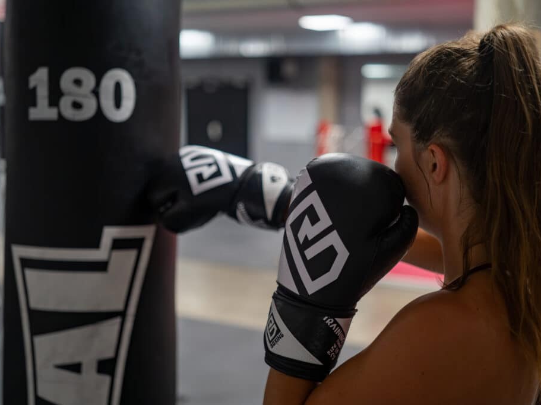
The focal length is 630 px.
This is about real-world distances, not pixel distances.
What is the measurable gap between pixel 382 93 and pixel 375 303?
529 cm

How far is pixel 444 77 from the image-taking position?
86cm

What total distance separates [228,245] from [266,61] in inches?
163

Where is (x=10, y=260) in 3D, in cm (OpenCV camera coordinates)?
(-55, 12, 133)

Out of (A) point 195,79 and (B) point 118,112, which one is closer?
(B) point 118,112

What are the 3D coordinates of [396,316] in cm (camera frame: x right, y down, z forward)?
(17, 15, 84)

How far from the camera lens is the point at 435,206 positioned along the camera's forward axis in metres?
0.90

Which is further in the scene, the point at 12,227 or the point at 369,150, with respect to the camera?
the point at 369,150

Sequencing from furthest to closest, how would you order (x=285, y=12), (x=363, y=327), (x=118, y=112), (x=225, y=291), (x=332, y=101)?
(x=332, y=101)
(x=285, y=12)
(x=225, y=291)
(x=363, y=327)
(x=118, y=112)

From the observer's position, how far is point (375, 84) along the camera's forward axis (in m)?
8.64

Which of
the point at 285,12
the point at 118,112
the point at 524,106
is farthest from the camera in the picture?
the point at 285,12

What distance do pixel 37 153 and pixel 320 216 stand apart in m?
0.68

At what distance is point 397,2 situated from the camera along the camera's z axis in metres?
4.95

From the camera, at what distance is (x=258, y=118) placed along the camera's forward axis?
9420mm

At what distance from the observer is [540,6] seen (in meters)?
1.80

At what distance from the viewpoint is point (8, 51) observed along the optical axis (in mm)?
1328

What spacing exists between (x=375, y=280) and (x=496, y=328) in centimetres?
17

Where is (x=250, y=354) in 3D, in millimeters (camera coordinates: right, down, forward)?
(-95, 733, 3057)

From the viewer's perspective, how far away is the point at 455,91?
842 mm

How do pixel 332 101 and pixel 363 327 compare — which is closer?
pixel 363 327

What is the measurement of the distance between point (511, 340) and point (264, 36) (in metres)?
7.11

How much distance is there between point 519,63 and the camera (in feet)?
2.74

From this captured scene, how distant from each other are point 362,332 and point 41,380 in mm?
2267
